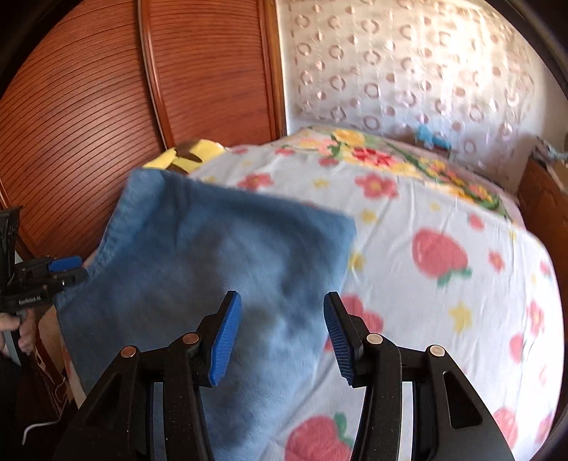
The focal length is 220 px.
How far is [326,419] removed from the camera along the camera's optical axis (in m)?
0.14

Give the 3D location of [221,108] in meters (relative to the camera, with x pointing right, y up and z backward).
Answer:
(-0.280, 0.645, -0.888)

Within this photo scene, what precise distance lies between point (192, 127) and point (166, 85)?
0.24 metres

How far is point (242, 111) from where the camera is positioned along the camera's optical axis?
3.308ft

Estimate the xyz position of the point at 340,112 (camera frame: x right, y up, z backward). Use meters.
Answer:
(0.573, 1.248, -1.790)

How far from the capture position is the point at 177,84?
648 millimetres

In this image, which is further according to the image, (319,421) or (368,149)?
(368,149)

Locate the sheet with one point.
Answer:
[443, 248]

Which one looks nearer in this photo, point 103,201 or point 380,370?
point 380,370

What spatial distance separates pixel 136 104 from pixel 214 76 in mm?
398

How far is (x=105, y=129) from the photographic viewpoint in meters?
0.50

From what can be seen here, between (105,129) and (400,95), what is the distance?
2019mm

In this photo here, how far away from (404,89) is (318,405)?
2092 mm

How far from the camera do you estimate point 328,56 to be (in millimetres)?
1422

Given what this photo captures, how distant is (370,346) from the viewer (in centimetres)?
7.0

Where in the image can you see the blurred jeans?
(212, 248)

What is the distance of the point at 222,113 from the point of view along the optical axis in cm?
91.1

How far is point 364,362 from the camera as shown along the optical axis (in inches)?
2.63

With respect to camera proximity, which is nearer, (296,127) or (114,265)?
(114,265)
